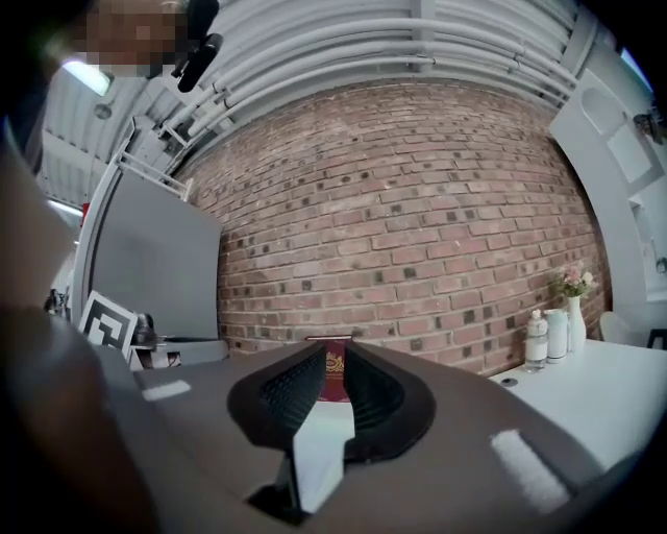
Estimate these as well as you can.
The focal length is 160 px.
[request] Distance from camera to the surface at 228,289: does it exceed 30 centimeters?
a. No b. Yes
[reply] b
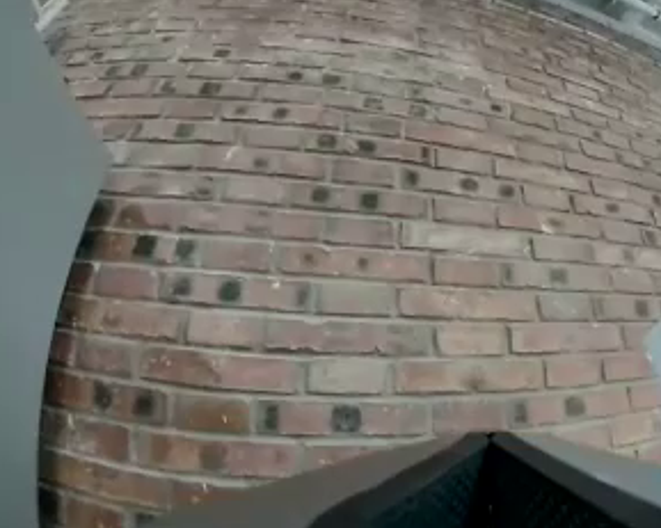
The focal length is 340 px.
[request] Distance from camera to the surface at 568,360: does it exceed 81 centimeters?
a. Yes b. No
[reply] b
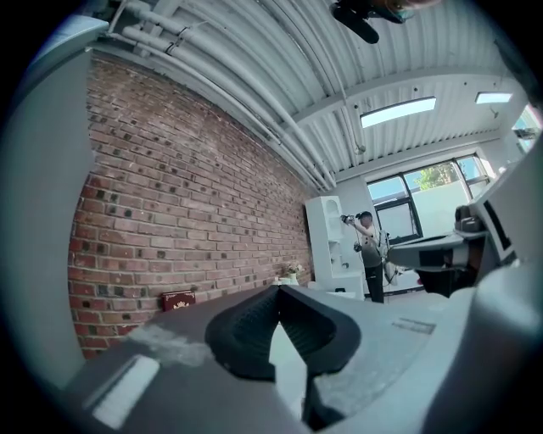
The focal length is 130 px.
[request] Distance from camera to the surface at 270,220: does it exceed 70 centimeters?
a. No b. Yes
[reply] b
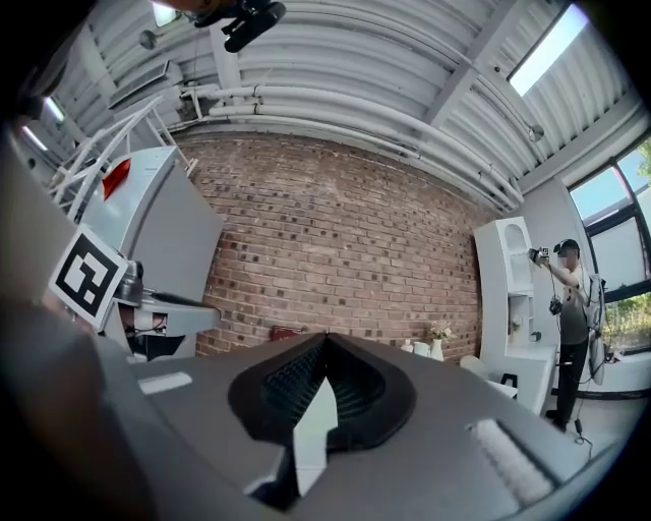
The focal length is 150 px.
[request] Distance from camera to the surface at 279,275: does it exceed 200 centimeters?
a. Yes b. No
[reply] b
